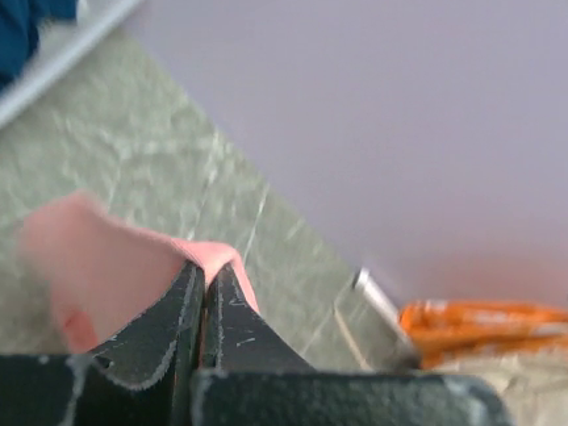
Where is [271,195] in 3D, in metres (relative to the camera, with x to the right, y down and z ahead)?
(-0.022, -0.029, 0.838)

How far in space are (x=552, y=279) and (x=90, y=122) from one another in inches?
27.52

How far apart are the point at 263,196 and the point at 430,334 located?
329 millimetres

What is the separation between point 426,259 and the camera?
858mm

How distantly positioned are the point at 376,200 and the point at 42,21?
0.53 meters

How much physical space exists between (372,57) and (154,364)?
61.6cm

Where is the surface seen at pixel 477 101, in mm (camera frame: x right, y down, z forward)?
(231, -133, 639)

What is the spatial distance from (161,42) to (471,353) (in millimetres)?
636

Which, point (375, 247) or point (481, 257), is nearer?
point (481, 257)

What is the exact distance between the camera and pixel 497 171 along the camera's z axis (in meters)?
0.70

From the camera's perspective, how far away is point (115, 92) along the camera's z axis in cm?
66.9

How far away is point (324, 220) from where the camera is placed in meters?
0.87

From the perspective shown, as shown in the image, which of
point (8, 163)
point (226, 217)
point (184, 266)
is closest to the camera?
point (184, 266)

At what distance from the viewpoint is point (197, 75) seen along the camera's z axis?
2.414 feet

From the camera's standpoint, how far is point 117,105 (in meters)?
0.67

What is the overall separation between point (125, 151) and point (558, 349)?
62.5 centimetres

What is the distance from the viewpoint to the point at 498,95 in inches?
24.63

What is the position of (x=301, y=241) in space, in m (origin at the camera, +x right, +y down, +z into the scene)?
(0.028, 0.047, 0.863)

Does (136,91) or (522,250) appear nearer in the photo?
(136,91)

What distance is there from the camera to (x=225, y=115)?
2.535ft

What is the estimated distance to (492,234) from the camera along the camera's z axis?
2.556 feet

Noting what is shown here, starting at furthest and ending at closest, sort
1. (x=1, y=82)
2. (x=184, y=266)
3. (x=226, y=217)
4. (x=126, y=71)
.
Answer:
1. (x=226, y=217)
2. (x=126, y=71)
3. (x=1, y=82)
4. (x=184, y=266)
